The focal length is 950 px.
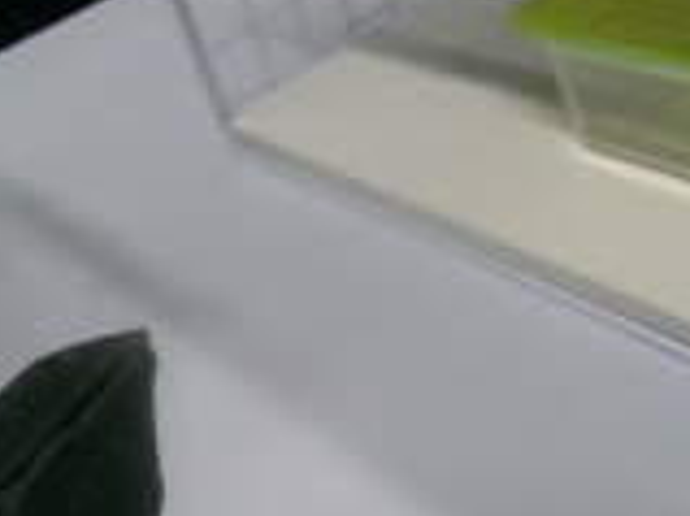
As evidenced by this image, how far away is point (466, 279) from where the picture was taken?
319 millimetres

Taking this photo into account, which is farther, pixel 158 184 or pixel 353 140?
pixel 158 184

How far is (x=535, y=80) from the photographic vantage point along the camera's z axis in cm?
38.2

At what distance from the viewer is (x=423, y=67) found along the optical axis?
16.27 inches

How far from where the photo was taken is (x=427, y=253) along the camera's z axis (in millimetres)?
336

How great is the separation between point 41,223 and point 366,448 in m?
0.210

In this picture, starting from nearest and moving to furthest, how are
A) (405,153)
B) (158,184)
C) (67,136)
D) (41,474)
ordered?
(41,474), (405,153), (158,184), (67,136)

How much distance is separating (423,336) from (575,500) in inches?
3.24

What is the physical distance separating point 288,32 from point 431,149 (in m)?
0.176

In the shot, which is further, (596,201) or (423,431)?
(596,201)

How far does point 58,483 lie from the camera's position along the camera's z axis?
0.240 feet

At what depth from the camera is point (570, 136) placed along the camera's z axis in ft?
1.132

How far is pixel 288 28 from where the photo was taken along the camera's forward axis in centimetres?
51.1

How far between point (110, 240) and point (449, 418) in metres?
0.181

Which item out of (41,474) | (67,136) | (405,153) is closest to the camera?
(41,474)

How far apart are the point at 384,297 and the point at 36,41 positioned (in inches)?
14.08

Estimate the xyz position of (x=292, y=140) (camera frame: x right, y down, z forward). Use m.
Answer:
(-0.020, -0.047, 0.391)

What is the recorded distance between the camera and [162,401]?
308mm

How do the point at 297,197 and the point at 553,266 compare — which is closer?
the point at 553,266

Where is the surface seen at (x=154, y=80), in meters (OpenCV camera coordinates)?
(-0.097, -0.090, 0.501)

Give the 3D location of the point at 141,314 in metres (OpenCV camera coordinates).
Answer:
(-0.073, 0.021, 0.346)

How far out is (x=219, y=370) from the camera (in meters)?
0.312

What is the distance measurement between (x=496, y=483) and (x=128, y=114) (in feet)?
0.989
